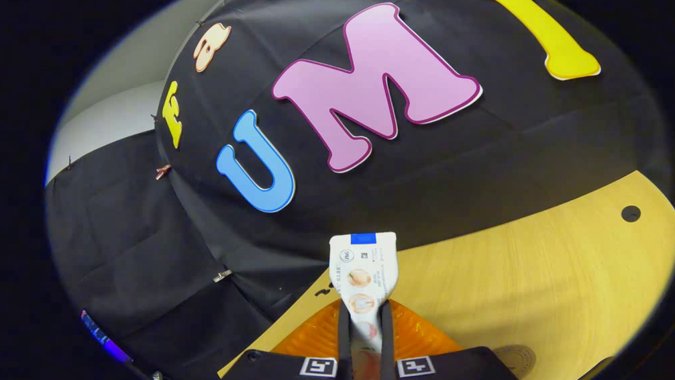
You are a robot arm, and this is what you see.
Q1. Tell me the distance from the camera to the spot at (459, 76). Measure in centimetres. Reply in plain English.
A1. The depth is 27.8 cm.

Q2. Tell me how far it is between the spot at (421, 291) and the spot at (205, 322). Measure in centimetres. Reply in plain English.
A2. Looks like 107.4 cm.

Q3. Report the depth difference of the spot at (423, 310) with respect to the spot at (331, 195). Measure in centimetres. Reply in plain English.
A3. I'd say -23.4 cm.

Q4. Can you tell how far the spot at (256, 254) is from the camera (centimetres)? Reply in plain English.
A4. 94.2 cm.

